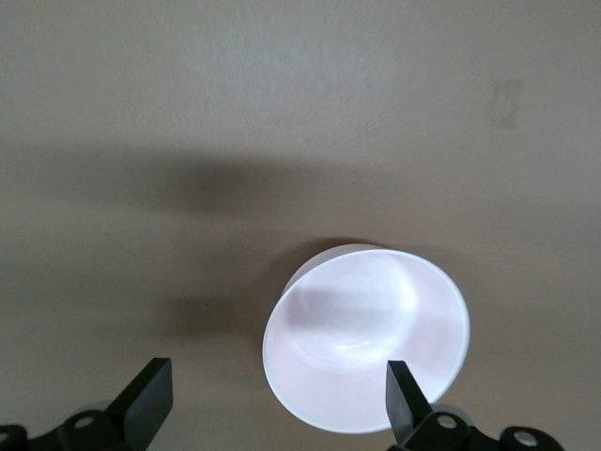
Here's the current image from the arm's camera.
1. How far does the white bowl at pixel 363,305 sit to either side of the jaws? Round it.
right 5 cm
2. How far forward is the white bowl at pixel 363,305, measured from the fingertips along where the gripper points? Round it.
about 9 cm
